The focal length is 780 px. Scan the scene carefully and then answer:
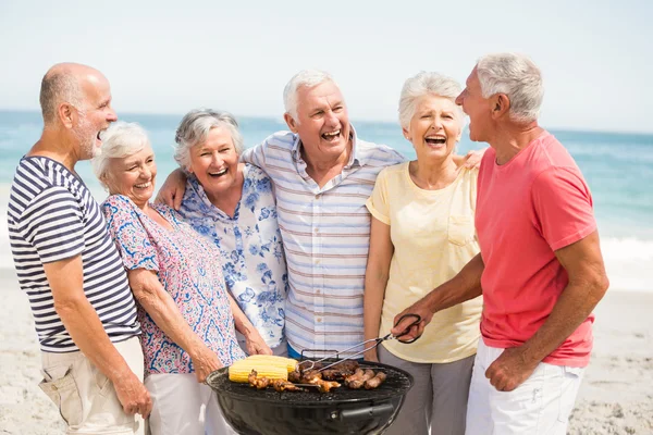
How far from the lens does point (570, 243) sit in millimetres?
2781

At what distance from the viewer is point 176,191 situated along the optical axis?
13.5ft

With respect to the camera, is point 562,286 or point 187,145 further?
point 187,145

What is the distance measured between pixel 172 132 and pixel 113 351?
3492cm

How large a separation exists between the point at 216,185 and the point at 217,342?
0.82m

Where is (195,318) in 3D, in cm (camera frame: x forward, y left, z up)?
(367, 61, -47)

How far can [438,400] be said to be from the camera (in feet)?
12.6

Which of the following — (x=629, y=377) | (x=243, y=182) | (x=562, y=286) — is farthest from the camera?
(x=629, y=377)

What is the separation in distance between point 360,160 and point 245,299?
96 centimetres

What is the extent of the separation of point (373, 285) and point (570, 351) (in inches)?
45.3

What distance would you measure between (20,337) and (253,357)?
557 centimetres

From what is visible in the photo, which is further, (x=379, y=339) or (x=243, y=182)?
(x=243, y=182)

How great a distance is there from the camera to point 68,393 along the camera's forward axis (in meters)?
3.30

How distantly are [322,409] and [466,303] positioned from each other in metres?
1.15

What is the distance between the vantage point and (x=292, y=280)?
4.12 meters

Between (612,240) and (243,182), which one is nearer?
(243,182)

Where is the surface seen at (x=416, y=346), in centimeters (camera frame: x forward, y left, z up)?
(382, -44, -63)

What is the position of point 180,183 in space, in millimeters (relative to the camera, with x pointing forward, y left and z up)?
(4156, 778, 182)

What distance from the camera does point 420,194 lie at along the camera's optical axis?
3.78 metres

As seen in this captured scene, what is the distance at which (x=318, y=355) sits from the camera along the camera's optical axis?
406 cm

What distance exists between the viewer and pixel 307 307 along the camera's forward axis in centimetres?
407

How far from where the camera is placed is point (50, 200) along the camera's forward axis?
9.84ft

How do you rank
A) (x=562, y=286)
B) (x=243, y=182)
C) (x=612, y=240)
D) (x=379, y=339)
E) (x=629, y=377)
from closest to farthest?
(x=562, y=286) < (x=379, y=339) < (x=243, y=182) < (x=629, y=377) < (x=612, y=240)
